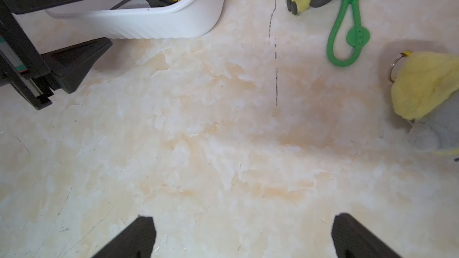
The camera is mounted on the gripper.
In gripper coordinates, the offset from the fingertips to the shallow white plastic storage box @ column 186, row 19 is 64 mm left, 86 mm up and 180 mm forward.
